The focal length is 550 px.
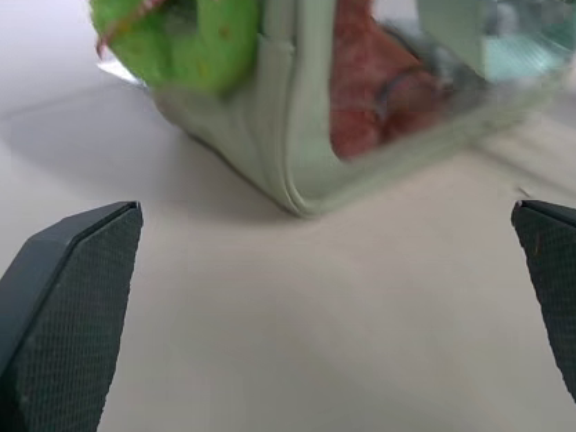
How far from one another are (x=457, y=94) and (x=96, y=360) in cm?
25.4

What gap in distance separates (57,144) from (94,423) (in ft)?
0.663

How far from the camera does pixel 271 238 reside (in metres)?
0.221

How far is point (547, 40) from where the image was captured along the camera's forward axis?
280mm

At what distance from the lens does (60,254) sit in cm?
7.3

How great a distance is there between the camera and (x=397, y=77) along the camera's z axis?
256 mm

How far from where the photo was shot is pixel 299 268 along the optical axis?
0.688 ft

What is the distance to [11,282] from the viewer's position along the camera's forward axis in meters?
0.069

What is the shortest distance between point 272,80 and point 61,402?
152 mm

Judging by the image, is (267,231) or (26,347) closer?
(26,347)

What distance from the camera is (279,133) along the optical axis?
0.211m

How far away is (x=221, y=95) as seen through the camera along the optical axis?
0.228 m

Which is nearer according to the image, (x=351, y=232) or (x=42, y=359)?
(x=42, y=359)

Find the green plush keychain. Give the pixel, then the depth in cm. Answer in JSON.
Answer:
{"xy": [173, 25], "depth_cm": 20.6}

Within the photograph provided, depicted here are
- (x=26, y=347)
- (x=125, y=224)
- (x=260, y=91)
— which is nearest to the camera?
(x=26, y=347)

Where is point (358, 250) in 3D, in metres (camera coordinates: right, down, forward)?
(0.028, 0.014, 0.223)

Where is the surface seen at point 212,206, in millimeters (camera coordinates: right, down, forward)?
(-32, -4, 231)

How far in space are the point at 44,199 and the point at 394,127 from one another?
16.3 centimetres
